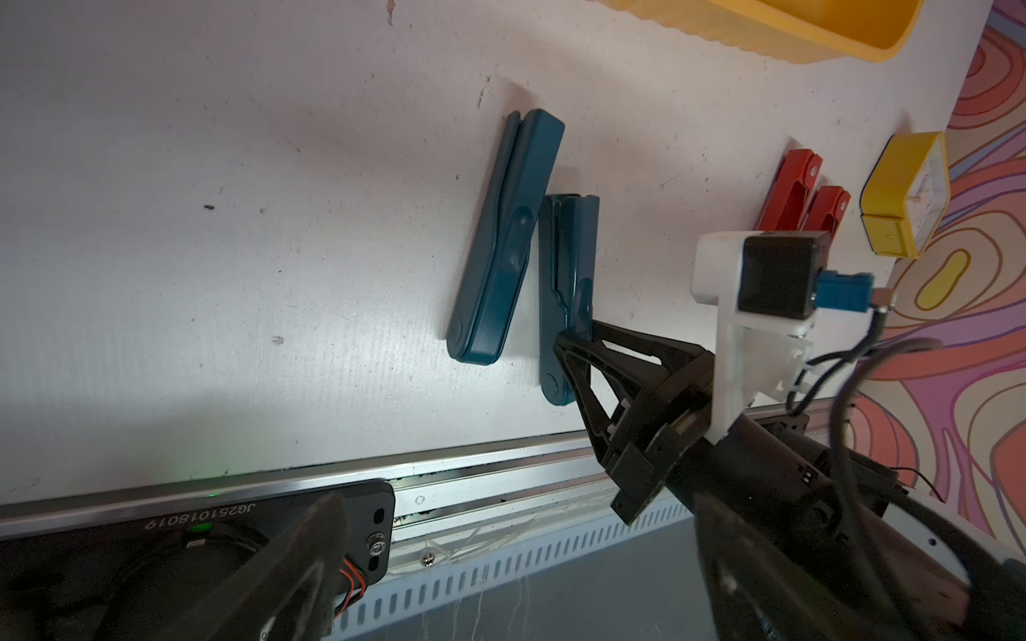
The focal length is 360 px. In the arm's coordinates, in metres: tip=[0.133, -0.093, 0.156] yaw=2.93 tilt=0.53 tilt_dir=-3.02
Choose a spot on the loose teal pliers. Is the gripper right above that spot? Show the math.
Loose teal pliers: at (508, 233)
Where the gripper would land: (397, 337)
Error right in the picture ≈ 0.059 m
Error up in the picture ≈ 0.058 m
Picture right, in the arm's axes = (cos(yaw), sin(yaw)) = (cos(2.93), sin(2.93)) = (-0.978, 0.210)
Picture up, in the arm's axes = (-sin(yaw), cos(yaw)) = (-0.210, -0.978)
Move = error right × picture right + error up × picture up = 0.059 × (-0.978, 0.210) + 0.058 × (-0.210, -0.978) = (-0.070, -0.044) m
Target = tip + move = (0.133, -0.093) + (-0.070, -0.044) = (0.063, -0.137) m
Length of the move = √((-0.070)² + (-0.044)²) = 0.083 m
Lined up (within 0.02 m)? 0.083 ≥ 0.02, so no
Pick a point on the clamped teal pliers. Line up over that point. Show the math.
Clamped teal pliers: at (567, 260)
Where the gripper would land: (397, 337)
Error right in the picture ≈ 0.103 m
Error up in the picture ≈ 0.039 m
Picture right, in the arm's axes = (cos(yaw), sin(yaw)) = (cos(2.93), sin(2.93)) = (-0.978, 0.210)
Picture up, in the arm's axes = (-sin(yaw), cos(yaw)) = (-0.210, -0.978)
Move = error right × picture right + error up × picture up = 0.103 × (-0.978, 0.210) + 0.039 × (-0.210, -0.978) = (-0.109, -0.017) m
Target = tip + move = (0.133, -0.093) + (-0.109, -0.017) = (0.024, -0.110) m
Length of the move = √((-0.109)² + (-0.017)²) = 0.110 m
Lined up before moving (within 0.02 m)? 0.110 ≥ 0.02, so no
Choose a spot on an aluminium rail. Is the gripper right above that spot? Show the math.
Aluminium rail: at (472, 461)
Where the gripper would land: (397, 337)
Error right in the picture ≈ 0.044 m
Error up in the picture ≈ -0.102 m
Picture right, in the arm's axes = (cos(yaw), sin(yaw)) = (cos(2.93), sin(2.93)) = (-0.978, 0.210)
Picture up, in the arm's axes = (-sin(yaw), cos(yaw)) = (-0.210, -0.978)
Move = error right × picture right + error up × picture up = 0.044 × (-0.978, 0.210) + (-0.102) × (-0.210, -0.978) = (-0.022, 0.109) m
Target = tip + move = (0.133, -0.093) + (-0.022, 0.109) = (0.111, 0.016) m
Length of the move = √((-0.022)² + 0.109²) = 0.111 m
Lined up (within 0.02 m)? 0.111 ≥ 0.02, so no
